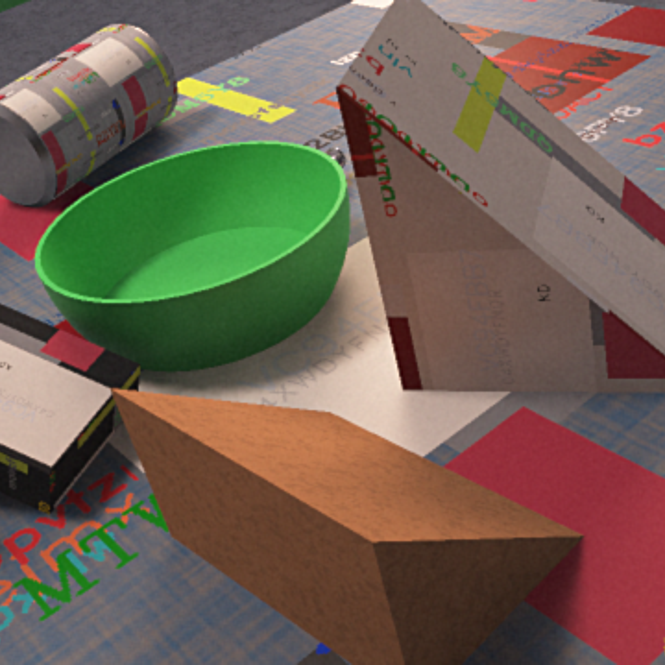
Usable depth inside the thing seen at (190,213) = 1.6 in
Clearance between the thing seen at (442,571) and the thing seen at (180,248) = 2.0 in
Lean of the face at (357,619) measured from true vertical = 0°
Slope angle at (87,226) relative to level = 82°
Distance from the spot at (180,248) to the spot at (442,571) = 11.5 in
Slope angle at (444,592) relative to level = 90°
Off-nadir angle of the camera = 57°
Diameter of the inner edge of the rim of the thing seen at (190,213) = 5.3 in
